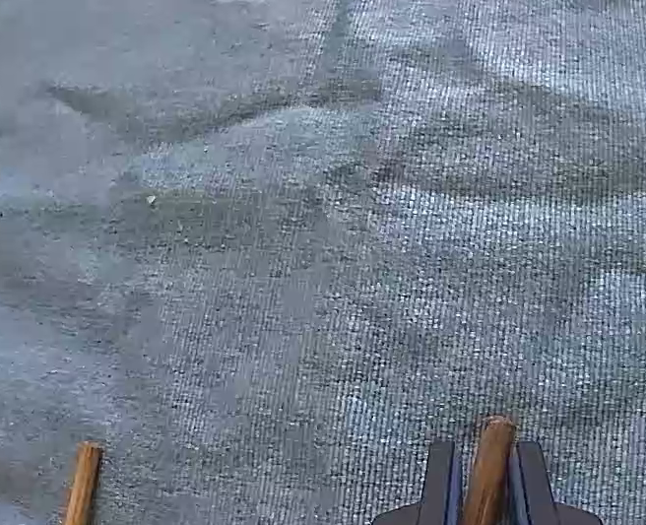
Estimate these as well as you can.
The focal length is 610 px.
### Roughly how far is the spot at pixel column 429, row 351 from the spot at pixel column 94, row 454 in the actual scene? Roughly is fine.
about 96 millimetres

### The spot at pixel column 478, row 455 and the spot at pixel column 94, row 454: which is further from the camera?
the spot at pixel column 94, row 454

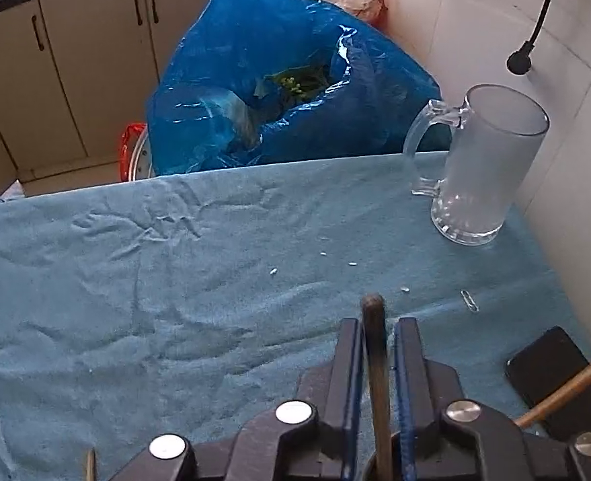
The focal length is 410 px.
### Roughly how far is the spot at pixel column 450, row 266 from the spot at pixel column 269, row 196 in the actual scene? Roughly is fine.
about 204 millimetres

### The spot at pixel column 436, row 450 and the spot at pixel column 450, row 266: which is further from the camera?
the spot at pixel column 450, row 266

